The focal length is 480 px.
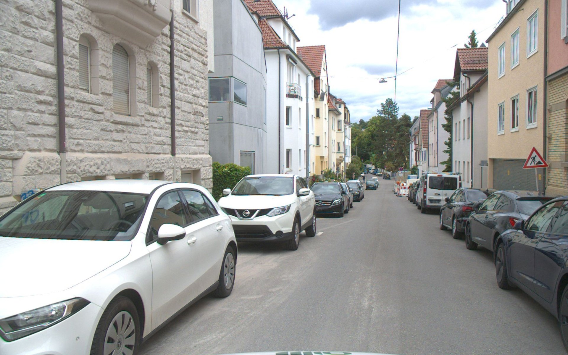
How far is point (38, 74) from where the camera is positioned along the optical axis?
26.2 feet

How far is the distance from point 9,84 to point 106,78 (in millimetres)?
2737

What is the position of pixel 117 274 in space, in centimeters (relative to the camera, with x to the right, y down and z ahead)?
(-122, 68, 339)

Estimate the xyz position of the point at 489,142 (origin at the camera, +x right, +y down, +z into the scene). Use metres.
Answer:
(11.39, -1.74, 27.13)

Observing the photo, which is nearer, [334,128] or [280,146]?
[280,146]

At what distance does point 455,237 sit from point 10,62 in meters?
11.5

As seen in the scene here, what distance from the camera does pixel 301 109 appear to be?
3943 centimetres

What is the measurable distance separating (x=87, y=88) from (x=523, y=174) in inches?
728

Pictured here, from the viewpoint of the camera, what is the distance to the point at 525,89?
2006 cm

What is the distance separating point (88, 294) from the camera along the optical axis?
3.06 meters

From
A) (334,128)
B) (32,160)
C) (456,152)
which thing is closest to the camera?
(32,160)

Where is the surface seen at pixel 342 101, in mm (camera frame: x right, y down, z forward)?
(8278, -10761, 74142)

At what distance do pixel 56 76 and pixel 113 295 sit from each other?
645cm

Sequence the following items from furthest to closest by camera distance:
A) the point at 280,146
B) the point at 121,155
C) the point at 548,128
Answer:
the point at 280,146 > the point at 548,128 > the point at 121,155

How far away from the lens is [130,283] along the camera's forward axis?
11.2 feet

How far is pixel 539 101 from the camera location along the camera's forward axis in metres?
18.2

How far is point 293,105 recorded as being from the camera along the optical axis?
37219 mm

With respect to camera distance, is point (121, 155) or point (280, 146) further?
point (280, 146)

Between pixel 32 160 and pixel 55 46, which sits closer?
pixel 32 160

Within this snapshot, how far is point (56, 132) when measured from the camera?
27.6 ft

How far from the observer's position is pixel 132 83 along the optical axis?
11.3m

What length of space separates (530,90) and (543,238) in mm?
15514

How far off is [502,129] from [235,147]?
13.3 meters
